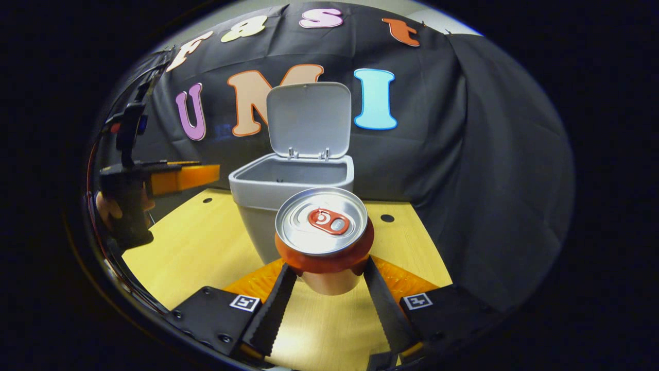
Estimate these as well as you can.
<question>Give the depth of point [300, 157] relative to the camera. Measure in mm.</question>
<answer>Around 379 mm.</answer>
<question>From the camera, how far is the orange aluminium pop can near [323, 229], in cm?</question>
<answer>9.5 cm or so.</answer>
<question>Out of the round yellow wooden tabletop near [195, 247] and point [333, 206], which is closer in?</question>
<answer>It's point [333, 206].</answer>
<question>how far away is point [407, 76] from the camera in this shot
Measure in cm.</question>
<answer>It's roughly 43.5 cm from the lens.</answer>
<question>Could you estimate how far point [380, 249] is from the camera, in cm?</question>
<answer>Close to 41.9 cm.</answer>
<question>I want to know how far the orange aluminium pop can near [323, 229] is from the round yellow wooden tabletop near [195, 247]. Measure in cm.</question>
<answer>Somewhere around 52.9 cm.</answer>
